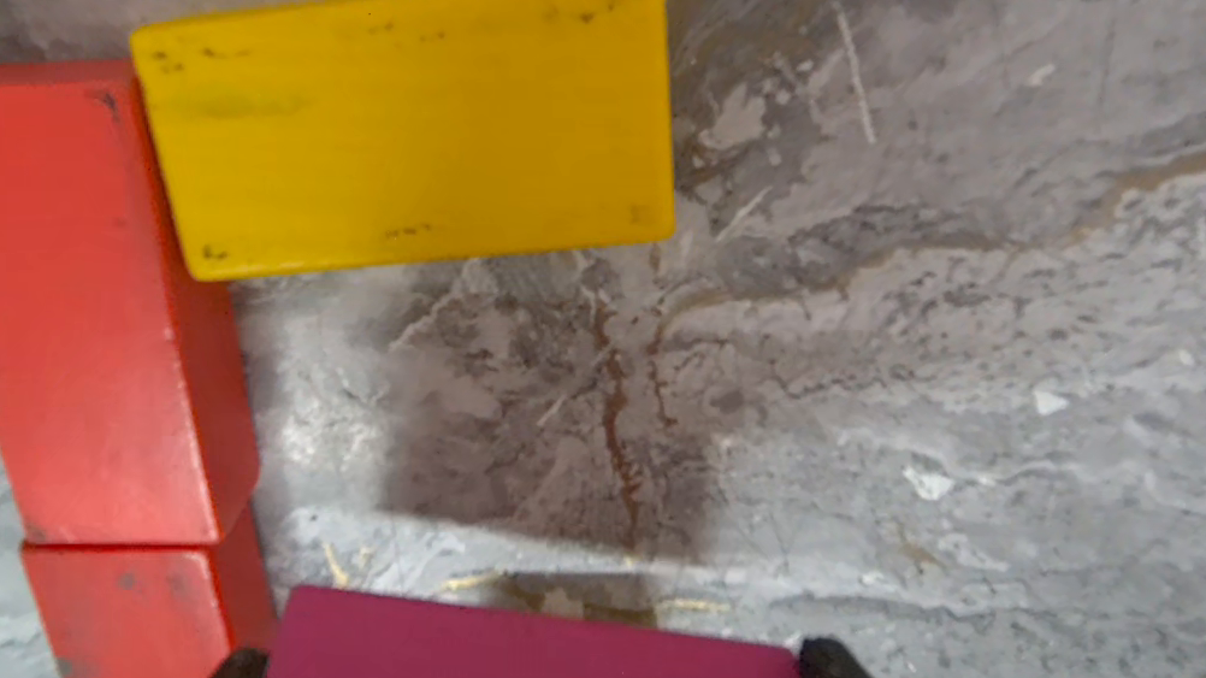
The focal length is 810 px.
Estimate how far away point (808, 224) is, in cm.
10.8
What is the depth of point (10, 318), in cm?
10.2
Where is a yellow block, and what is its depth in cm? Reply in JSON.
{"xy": [412, 125], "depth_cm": 9.1}
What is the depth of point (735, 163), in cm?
10.5
